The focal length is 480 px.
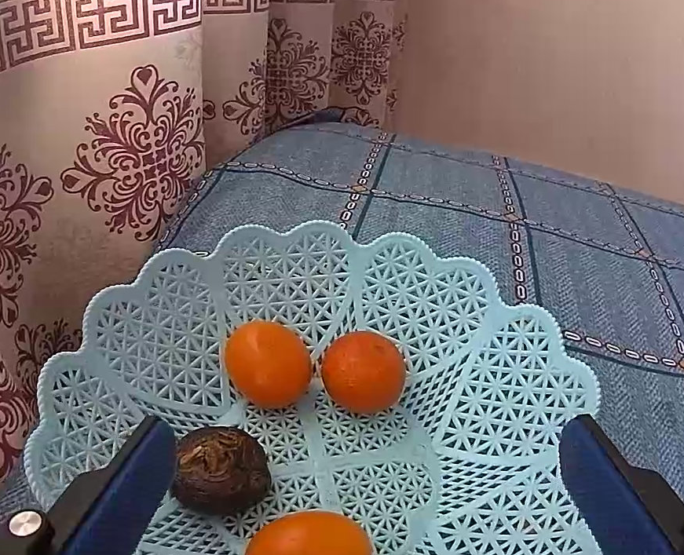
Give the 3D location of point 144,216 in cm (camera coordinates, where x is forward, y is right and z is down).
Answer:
(34.8, -15.1, -4.7)

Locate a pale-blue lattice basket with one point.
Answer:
(448, 323)

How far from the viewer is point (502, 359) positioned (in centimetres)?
21.3

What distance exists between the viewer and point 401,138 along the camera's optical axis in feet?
1.688

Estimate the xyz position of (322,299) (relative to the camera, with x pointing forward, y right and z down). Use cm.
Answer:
(24.9, -1.0, 1.1)

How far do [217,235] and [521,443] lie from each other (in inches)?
8.95

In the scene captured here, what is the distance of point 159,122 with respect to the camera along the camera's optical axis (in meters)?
0.319

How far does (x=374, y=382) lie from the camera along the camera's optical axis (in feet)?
0.666

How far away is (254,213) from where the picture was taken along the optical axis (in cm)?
34.1

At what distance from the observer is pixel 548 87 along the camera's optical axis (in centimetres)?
96.7

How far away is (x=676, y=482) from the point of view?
0.633 feet

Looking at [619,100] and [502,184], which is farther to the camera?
[619,100]

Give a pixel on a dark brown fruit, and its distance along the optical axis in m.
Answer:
[221,469], 0.166 m

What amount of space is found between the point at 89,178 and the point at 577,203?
42.5 cm

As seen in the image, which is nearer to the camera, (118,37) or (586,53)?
(118,37)

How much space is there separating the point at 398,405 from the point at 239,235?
11.4 cm

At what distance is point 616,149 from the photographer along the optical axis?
990 mm

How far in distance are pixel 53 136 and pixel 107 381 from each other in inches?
7.99
